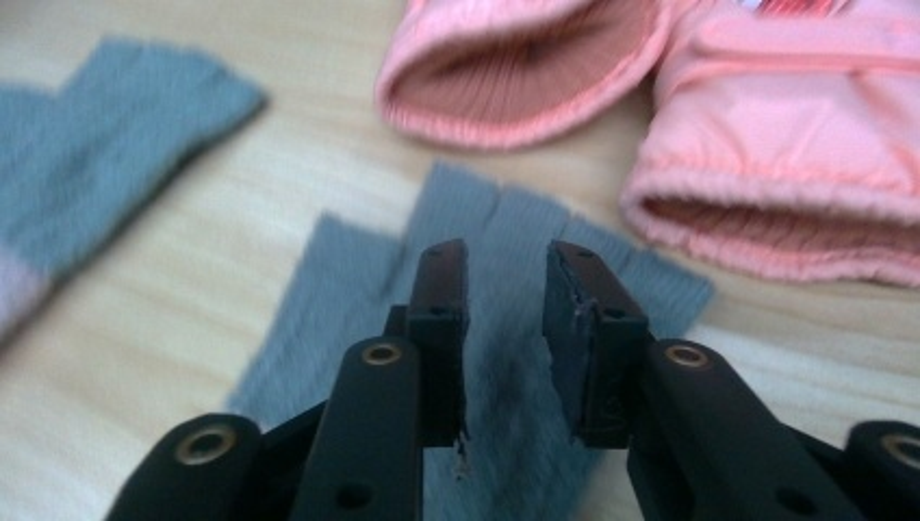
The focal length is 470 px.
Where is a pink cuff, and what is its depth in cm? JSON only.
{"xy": [506, 70], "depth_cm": 16.0}
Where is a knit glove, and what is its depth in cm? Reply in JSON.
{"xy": [775, 181], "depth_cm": 11.2}
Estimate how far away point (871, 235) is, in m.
0.129
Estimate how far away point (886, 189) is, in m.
0.106
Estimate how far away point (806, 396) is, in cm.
12.8
